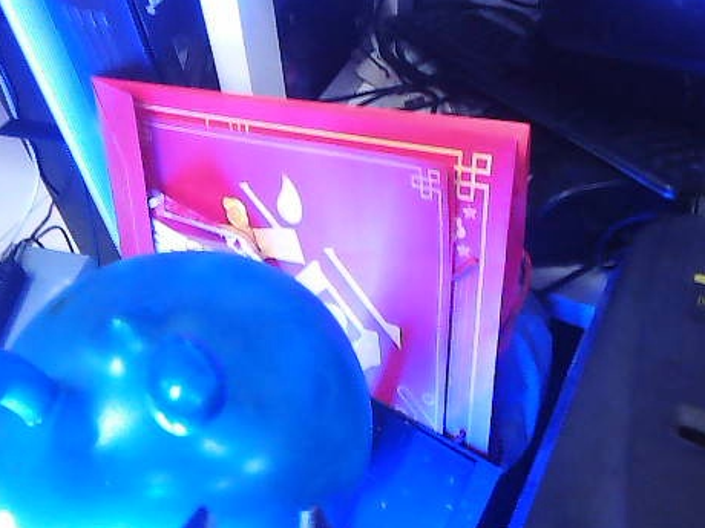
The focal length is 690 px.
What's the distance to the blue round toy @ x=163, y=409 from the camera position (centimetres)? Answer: about 23.9cm
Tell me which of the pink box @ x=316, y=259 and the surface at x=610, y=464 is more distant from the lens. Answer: the pink box @ x=316, y=259
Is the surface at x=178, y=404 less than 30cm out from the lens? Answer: yes
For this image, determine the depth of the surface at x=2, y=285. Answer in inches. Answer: about 35.3in
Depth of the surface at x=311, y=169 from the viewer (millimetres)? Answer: about 548mm
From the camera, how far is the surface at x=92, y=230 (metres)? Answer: about 1.004m
